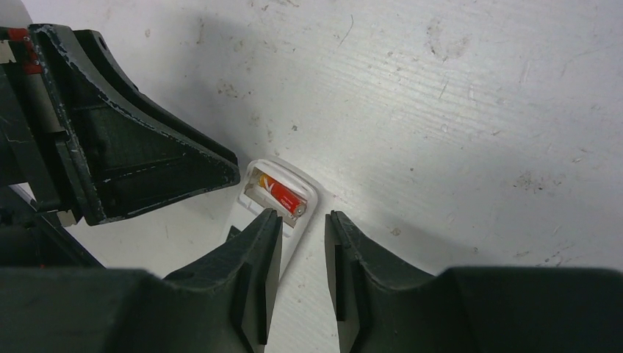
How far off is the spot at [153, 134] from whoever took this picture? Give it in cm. The spot at [153, 134] sits about 18.3 cm away.
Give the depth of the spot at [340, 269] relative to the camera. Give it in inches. About 3.9 in.
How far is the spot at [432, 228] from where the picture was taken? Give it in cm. Roughly 18.4 cm from the viewpoint.
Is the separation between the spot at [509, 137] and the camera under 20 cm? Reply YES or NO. YES
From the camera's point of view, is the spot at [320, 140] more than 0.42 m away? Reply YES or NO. NO
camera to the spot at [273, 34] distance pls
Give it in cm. It's 21.9 cm away.
